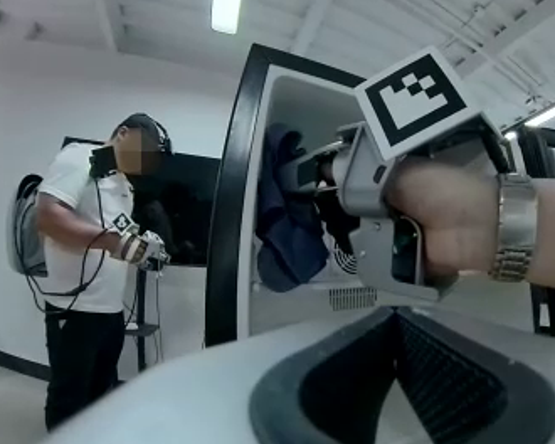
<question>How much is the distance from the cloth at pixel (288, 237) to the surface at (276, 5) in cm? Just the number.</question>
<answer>218.7</answer>
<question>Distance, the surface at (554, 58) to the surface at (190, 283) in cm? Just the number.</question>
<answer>381.0</answer>
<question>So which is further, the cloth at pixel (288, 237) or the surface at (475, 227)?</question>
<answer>cloth at pixel (288, 237)</answer>
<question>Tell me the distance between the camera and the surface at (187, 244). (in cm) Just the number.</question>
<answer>188.1</answer>
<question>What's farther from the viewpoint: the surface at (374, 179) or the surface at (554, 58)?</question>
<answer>surface at (554, 58)</answer>
